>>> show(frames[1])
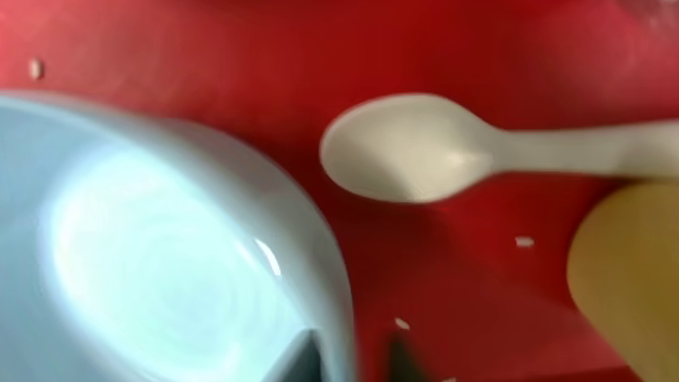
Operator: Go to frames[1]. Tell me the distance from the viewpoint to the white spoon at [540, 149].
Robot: ~14.5 centimetres
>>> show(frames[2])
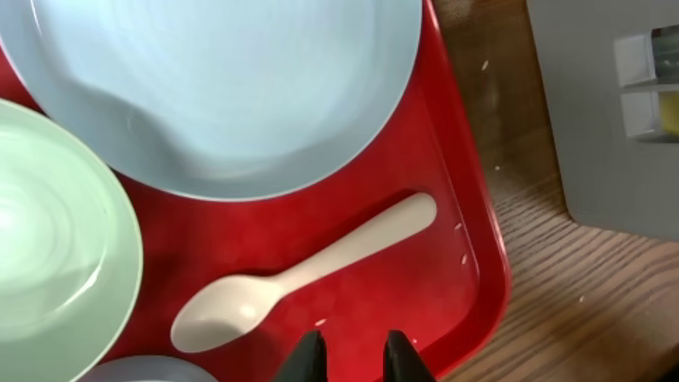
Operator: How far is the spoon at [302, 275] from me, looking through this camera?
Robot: ~24.4 centimetres
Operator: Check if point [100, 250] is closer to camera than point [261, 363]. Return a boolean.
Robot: True
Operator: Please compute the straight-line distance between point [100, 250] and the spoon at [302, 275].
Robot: ~9.7 centimetres
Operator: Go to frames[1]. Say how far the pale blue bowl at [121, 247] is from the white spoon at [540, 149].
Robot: ~13.3 centimetres
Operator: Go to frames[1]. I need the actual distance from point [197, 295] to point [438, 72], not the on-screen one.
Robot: ~10.2 centimetres
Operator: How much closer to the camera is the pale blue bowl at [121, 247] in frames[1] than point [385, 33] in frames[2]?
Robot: 9.8 centimetres
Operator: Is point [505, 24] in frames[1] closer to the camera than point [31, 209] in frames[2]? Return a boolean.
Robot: True
